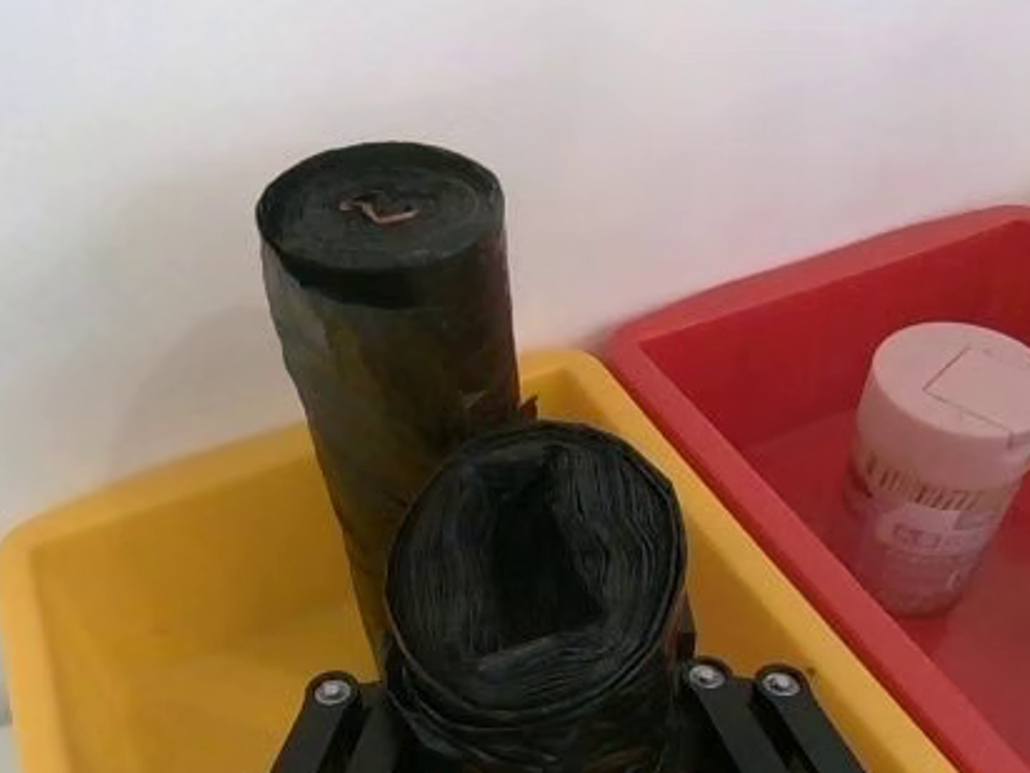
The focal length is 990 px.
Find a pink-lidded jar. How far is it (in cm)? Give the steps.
Location: (958, 399)
Endpoints: (855, 436), (1010, 498)
Size in pixels = sqrt((1010 - 855)**2 + (498 - 436)**2) = 167 px
Physical size ~ 4.7 cm
Depth = focal length * physical size / size in pixels = 990 * 4.7 / 167 = 27.9 cm
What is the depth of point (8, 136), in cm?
19.4
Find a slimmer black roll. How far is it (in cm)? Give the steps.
Location: (381, 233)
Endpoints: (304, 404), (515, 375)
Size in pixels = sqrt((515 - 304)**2 + (404 - 375)**2) = 213 px
Physical size ~ 4.3 cm
Depth = focal length * physical size / size in pixels = 990 * 4.3 / 213 = 20.0 cm
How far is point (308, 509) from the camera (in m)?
0.290
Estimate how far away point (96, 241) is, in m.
0.218
